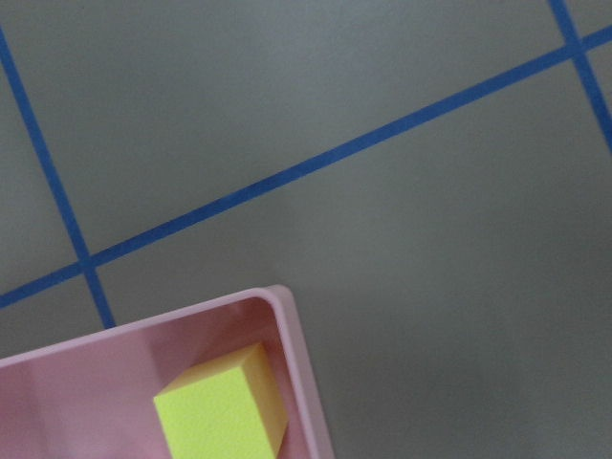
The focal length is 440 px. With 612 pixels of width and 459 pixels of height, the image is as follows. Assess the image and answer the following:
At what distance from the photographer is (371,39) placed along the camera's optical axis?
327 mm

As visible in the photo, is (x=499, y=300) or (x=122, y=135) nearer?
(x=499, y=300)

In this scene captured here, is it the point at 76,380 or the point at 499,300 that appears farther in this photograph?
the point at 76,380

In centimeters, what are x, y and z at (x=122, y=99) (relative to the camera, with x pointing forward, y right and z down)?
(34.4, -14.3, -10.0)

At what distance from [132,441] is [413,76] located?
1.148 ft

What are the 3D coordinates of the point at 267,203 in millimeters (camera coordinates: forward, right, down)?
(334, -30, -19)

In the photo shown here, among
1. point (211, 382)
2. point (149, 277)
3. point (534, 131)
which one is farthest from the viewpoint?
point (149, 277)

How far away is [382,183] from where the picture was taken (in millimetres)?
326

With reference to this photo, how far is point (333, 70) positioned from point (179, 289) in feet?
0.667

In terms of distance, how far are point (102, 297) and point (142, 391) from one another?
0.260 feet

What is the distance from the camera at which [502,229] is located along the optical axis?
0.319 meters

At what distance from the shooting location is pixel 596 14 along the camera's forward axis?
0.312 metres

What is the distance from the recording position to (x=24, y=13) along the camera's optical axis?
35.1 cm

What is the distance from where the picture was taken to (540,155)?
0.316m

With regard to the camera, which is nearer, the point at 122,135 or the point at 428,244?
the point at 428,244

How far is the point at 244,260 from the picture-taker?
0.336 metres

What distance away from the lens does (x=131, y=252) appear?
13.55 inches

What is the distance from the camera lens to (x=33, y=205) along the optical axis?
35.1cm

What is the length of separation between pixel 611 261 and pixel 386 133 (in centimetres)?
18.4

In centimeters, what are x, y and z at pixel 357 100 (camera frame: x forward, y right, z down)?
(32.8, 3.8, -9.4)

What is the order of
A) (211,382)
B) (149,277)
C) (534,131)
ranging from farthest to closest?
(149,277) → (534,131) → (211,382)

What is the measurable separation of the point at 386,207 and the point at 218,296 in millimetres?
144

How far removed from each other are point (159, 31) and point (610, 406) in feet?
1.427
